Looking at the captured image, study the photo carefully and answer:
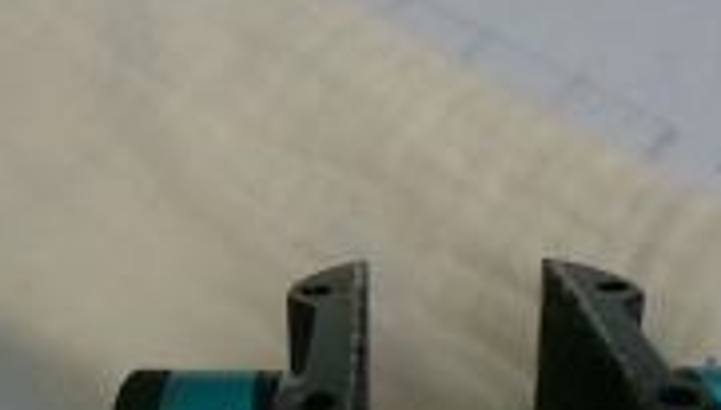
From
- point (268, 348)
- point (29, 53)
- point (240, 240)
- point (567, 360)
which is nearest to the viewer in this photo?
point (567, 360)

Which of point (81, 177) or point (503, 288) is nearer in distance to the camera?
point (503, 288)

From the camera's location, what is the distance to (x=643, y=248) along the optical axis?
140 millimetres

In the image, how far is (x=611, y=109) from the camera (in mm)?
162

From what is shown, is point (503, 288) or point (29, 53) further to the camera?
point (29, 53)

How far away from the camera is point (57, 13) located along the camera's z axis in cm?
17.5

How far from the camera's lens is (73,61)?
16.6 cm

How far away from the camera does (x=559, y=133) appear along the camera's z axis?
6.16 inches

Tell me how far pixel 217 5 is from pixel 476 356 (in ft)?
0.311

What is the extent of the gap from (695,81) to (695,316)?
0.054 meters

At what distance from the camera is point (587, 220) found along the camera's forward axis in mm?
142

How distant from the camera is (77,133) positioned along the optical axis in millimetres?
156

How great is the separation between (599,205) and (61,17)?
108 millimetres

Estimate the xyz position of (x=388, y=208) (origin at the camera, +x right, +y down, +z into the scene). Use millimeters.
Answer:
(5, 1, 145)

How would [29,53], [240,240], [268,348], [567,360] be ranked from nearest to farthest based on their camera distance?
[567,360], [268,348], [240,240], [29,53]

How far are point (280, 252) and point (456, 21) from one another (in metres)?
0.068

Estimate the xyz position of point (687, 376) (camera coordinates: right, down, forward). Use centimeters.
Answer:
(3.2, 1.7, 8.2)

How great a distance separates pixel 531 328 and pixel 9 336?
79 millimetres

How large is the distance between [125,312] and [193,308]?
0.011 meters

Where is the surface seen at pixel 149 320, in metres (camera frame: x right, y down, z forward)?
(-0.030, 0.017, 0.122)

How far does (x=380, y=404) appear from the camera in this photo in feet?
0.378

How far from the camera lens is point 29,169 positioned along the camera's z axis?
15.1 cm

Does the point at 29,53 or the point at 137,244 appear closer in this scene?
the point at 137,244
